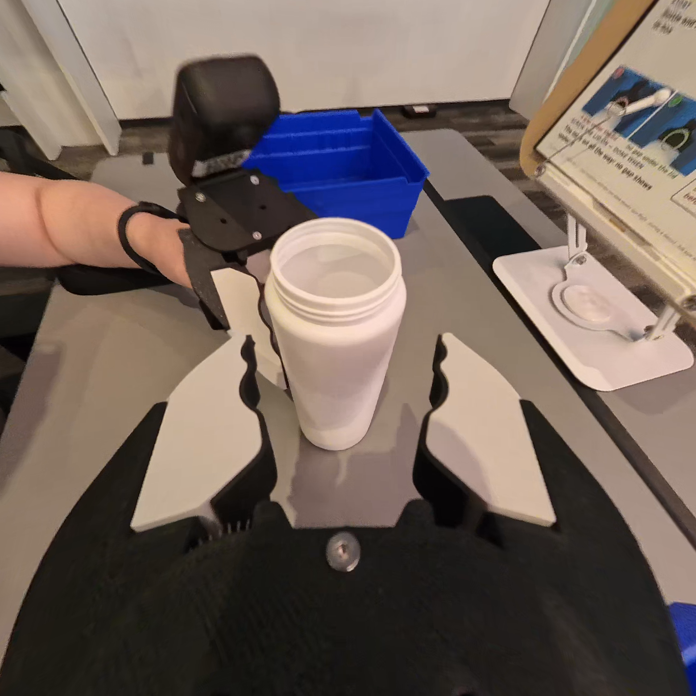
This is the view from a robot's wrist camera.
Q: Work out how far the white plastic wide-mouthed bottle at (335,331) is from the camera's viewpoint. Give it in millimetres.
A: 131 mm
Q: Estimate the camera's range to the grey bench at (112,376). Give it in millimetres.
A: 316 mm
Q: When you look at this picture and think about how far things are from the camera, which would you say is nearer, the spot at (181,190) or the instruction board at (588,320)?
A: The spot at (181,190)
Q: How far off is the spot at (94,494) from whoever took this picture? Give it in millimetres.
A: 63 mm
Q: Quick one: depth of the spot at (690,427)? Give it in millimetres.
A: 310 mm
